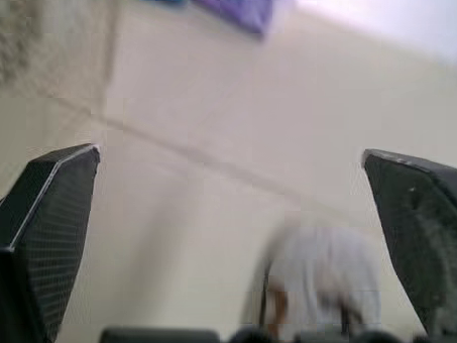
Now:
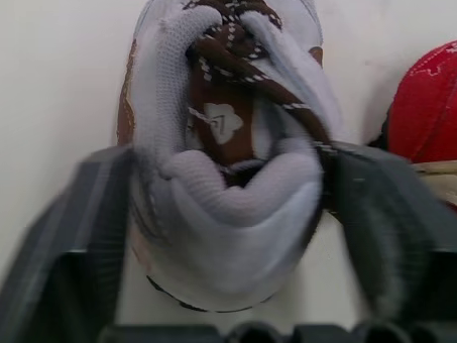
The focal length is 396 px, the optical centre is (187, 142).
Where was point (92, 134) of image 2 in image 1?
[224, 306]
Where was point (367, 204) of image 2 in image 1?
on the gripper
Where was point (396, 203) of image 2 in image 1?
on the gripper
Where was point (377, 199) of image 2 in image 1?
on the gripper
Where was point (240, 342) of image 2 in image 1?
on the gripper
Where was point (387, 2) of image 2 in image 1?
hidden
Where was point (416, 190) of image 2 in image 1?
on the gripper
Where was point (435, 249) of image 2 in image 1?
on the gripper
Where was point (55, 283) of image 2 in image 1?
on the gripper
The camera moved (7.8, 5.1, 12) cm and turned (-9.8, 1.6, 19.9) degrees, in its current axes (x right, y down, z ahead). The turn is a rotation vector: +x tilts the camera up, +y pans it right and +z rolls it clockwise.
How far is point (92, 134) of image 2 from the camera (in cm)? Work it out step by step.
In image 1: (224, 306)
Lens distortion: small
Without the rotation = (224, 306) rotated by (9.8, -1.6, -19.9) degrees = (251, 213)
Shift in x = 251 - 92 = 159 px
Pixels from centre = 251 - 187 = 64 px
Depth = (focal length * move right - pixels from centre * move ahead) / shift = (396 * 7.8 - 64 * 12) / 159 = (3088.8 - 768) / 159 = 2320.8 / 159 = 14.6 cm
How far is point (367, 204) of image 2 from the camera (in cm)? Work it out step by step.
In image 1: it moves with the camera, so can't triangulate
Depth by eye ≈ 7.8 cm
